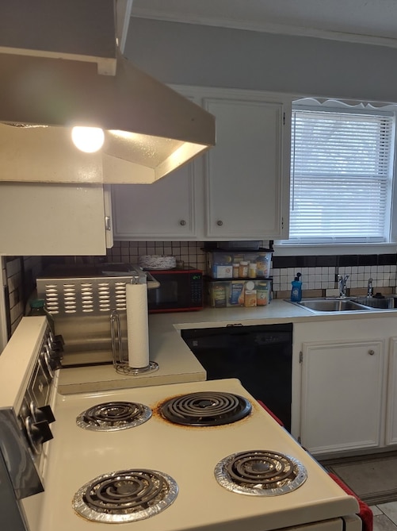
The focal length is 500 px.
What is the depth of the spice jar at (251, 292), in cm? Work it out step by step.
Edge pixels: (250, 280), (250, 307)
Real span ≈ 17.0 cm
Span in the image = 307 - 280 = 27 px
Distance = focal length * real span / span in the image = 500 * 17.0 / 27 = 314.8 cm
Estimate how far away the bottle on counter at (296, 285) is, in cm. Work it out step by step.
Edge pixels: (298, 272), (297, 302)
Real span ≈ 20.7 cm
Span in the image = sqrt((298 - 297)^2 + (302 - 272)^2) = 30 px
Distance = focal length * real span / span in the image = 500 * 20.7 / 30 = 345.0 cm
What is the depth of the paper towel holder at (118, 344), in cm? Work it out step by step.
Edge pixels: (111, 313), (155, 370)
Real span ≈ 28.3 cm
Span in the image = sqrt((155 - 111)^2 + (370 - 313)^2) = 72 px
Distance = focal length * real span / span in the image = 500 * 28.3 / 72 = 196.5 cm
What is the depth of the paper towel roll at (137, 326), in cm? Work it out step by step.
Edge pixels: (136, 283), (139, 370)
Real span ≈ 32.5 cm
Span in the image = sqrt((139 - 136)^2 + (370 - 283)^2) = 87 px
Distance = focal length * real span / span in the image = 500 * 32.5 / 87 = 186.8 cm
